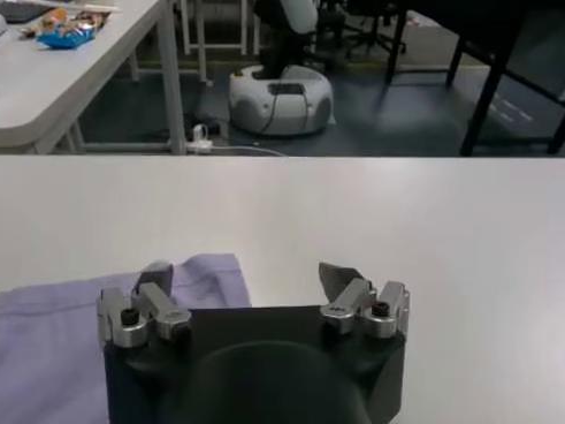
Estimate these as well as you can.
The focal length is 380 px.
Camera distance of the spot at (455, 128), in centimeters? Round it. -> 234
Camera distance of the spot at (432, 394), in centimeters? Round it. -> 20
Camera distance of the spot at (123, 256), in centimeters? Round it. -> 25
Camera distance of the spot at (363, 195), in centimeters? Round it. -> 33
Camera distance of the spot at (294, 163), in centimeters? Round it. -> 36
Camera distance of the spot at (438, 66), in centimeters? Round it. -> 309
